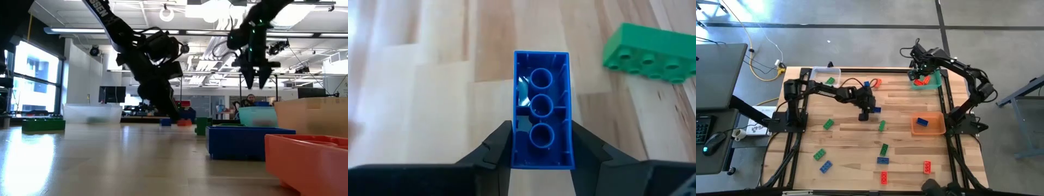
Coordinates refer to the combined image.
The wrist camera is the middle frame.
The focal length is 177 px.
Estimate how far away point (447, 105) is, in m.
0.14
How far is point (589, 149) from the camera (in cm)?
7.0
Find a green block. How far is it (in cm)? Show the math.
Position in the image: (647, 51)
Opposite edges: (646, 77), (655, 29)
Apparent size = sqrt((655 - 646)^2 + (77 - 29)^2) = 49 px
Real size ≈ 3.6 cm
Depth = focal length * real size / apparent size = 177 * 3.6 / 49 = 13.0 cm
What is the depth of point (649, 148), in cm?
12.6
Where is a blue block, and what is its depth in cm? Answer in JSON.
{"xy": [540, 109], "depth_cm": 9.6}
